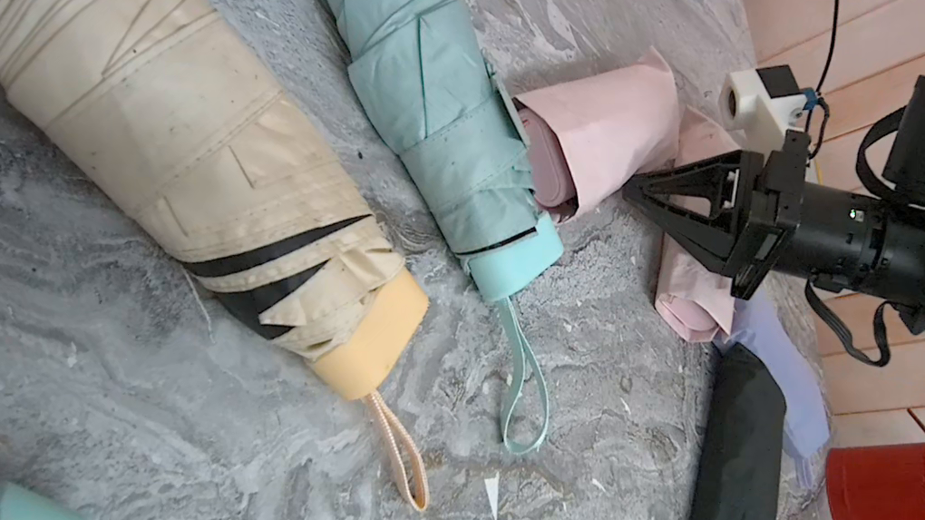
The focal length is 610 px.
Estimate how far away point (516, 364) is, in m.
0.32
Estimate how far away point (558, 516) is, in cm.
31.8
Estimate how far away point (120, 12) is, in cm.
16.6
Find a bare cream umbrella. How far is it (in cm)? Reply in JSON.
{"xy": [109, 46], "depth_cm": 16.5}
